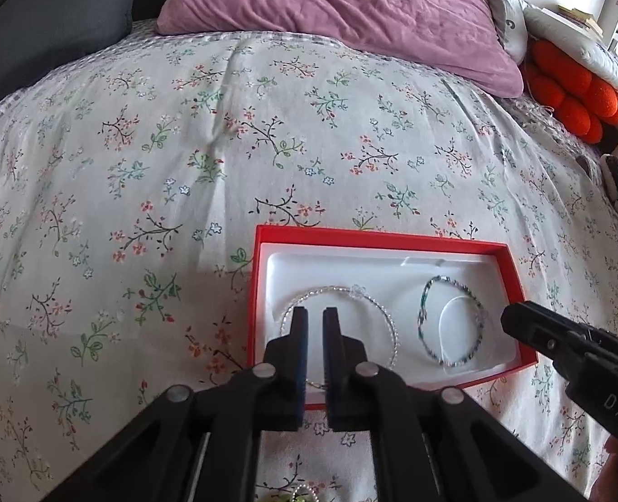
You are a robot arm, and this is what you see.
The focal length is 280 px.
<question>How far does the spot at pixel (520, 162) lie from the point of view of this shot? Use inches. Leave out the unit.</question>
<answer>11.5</answer>
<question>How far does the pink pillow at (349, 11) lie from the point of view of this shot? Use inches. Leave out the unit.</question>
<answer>14.1</answer>
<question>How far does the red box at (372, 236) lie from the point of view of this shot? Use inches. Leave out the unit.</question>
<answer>6.2</answer>
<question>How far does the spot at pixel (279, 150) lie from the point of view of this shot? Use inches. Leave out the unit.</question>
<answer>9.3</answer>
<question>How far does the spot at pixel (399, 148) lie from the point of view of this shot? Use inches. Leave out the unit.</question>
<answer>10.5</answer>
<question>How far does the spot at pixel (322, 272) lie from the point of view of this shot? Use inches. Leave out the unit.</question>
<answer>6.2</answer>
